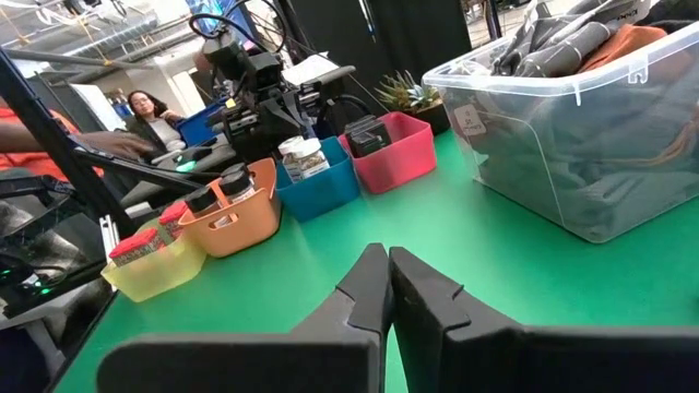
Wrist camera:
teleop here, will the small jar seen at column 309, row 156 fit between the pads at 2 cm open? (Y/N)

N

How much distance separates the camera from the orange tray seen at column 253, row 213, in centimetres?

about 54.3 cm

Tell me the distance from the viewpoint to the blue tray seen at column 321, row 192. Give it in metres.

about 0.555 m

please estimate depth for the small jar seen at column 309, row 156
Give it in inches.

about 21.3 in

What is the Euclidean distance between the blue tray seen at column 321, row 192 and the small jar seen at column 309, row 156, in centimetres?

about 5.9 cm

